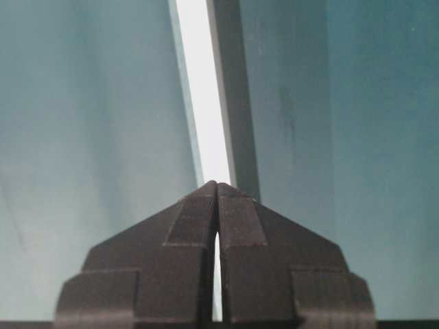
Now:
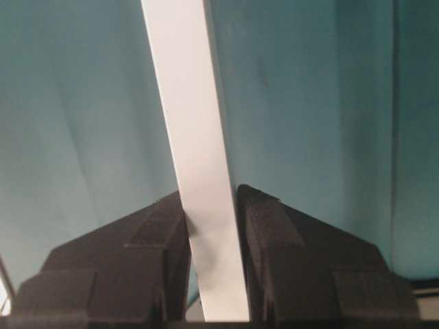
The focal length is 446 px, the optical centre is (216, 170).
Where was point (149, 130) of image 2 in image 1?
[118, 186]
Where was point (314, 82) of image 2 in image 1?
[376, 122]
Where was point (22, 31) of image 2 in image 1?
out of view
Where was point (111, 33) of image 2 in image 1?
[58, 38]
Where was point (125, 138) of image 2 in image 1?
[81, 195]
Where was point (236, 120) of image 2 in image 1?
[251, 175]
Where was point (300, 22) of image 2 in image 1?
[360, 28]
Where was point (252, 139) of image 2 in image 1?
[274, 204]
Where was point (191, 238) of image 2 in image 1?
moved
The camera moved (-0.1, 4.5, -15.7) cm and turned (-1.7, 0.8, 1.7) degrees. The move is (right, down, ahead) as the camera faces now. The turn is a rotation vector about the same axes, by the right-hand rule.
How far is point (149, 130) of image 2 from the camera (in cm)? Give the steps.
Same point in image 1: (118, 186)
Lens distortion: small
With the camera's turn undone = (118, 186) rotated by (1.7, -0.8, -1.7) degrees = (112, 176)
Parallax in y = 176 - 130 = 46 px
Pixels from centre = 176 - 170 = 6 px
Depth = (focal length · move down - pixels from centre · move ahead) / parallax = (446 · 4.5 - 6 · (-15.7)) / 46 = (2007 - (-94.2)) / 46 = 2101.2 / 46 = 45.7 cm
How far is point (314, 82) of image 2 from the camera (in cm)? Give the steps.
Same point in image 1: (376, 122)
Lens distortion: small
With the camera's turn undone = (376, 122) rotated by (1.7, -0.8, -1.7) degrees = (368, 104)
Parallax in x = 368 - 314 = 54 px
Pixels from centre = 368 - 216 = 152 px
Depth = (focal length · move right - pixels from centre · move ahead) / parallax = (446 · (-0.1) - 152 · (-15.7)) / 54 = (-44.6 - (-2386.4)) / 54 = 2341.8 / 54 = 43.4 cm
